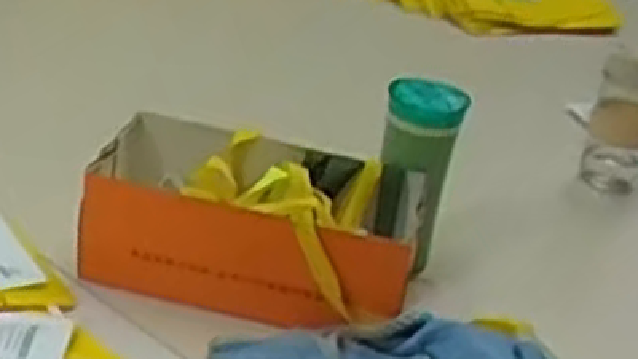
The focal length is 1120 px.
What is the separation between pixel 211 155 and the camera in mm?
1117

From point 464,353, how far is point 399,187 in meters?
0.18

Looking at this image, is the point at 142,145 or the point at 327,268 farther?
the point at 142,145

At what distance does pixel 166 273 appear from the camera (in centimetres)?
102.9

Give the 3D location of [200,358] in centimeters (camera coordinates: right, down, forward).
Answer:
(-10.3, 15.5, 96.4)

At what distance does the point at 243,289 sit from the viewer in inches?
40.19

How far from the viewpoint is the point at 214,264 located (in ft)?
3.33

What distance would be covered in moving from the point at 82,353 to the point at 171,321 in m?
0.09

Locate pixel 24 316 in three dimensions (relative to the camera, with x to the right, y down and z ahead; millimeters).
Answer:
(-256, 119, 964)

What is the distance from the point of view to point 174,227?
1.00m

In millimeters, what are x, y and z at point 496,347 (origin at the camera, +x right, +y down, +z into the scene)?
(157, 148, 1001)

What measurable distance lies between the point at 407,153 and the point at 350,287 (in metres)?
0.15

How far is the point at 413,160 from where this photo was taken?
3.492 feet

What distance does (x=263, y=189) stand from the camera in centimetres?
108.3

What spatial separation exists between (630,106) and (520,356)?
0.42 metres

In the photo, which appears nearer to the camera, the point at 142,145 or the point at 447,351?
the point at 447,351

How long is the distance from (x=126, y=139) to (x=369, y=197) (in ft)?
0.82

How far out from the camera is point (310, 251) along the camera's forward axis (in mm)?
978

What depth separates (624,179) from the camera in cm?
139.7

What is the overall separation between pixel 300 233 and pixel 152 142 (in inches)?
8.95
